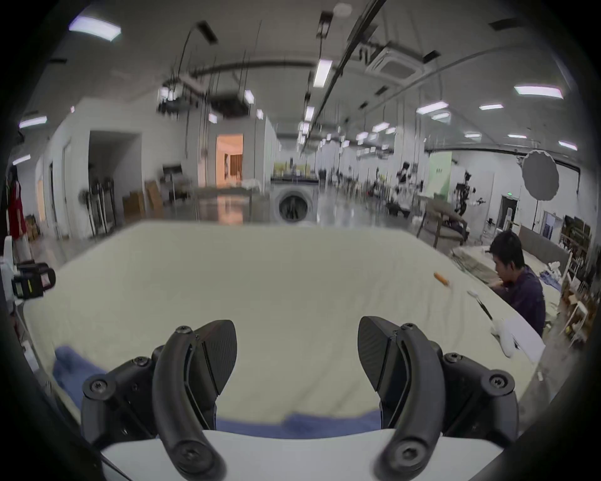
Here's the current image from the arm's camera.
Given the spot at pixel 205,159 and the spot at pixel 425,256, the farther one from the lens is the spot at pixel 205,159.
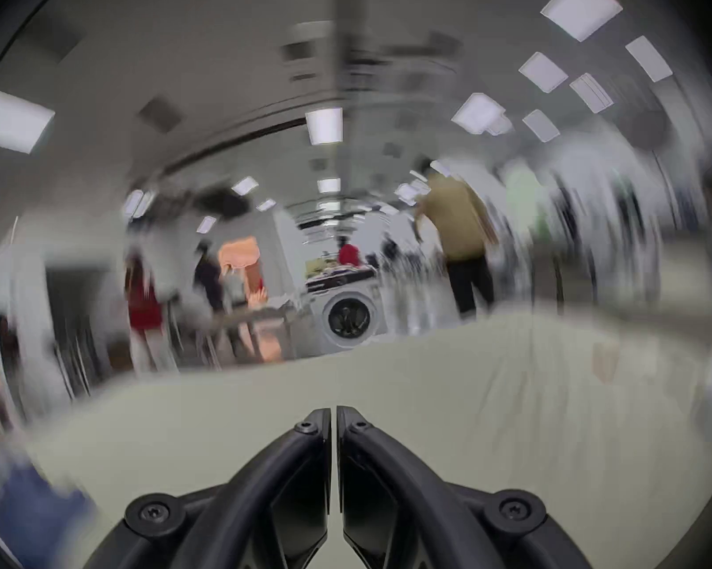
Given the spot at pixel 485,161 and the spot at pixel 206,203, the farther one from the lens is the spot at pixel 485,161.
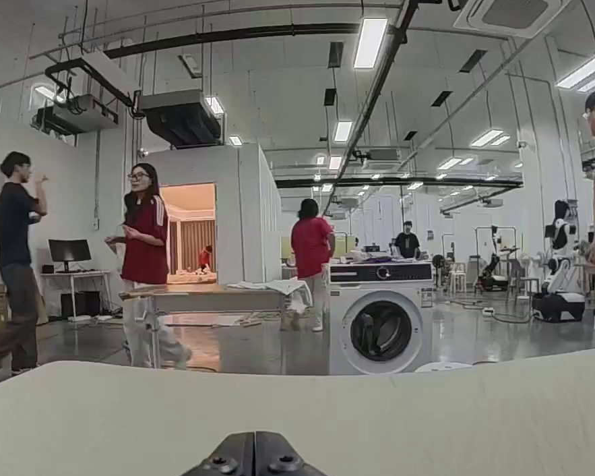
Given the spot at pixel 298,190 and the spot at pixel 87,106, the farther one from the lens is the spot at pixel 298,190.
